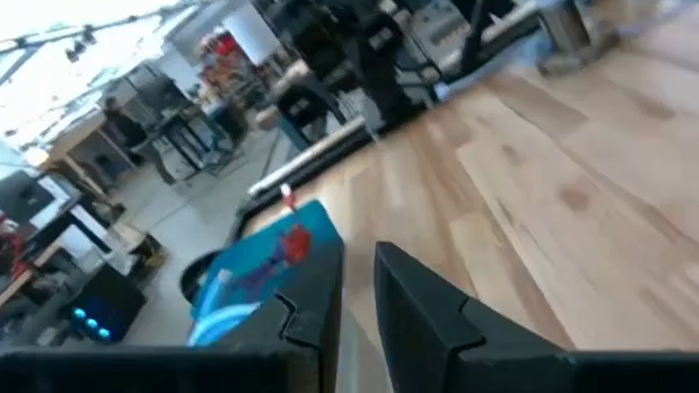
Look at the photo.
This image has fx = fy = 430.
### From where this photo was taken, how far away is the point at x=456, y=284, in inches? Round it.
I'd say 15 inches.

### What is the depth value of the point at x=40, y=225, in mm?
3594 millimeters from the camera.

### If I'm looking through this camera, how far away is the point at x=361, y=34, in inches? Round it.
Looks like 22 inches.

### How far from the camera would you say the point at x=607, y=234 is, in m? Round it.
The point at x=607, y=234 sits about 0.34 meters away.

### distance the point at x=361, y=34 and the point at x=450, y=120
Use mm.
Approximately 201 millimeters.

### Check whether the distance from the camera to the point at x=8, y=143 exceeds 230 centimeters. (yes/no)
Yes

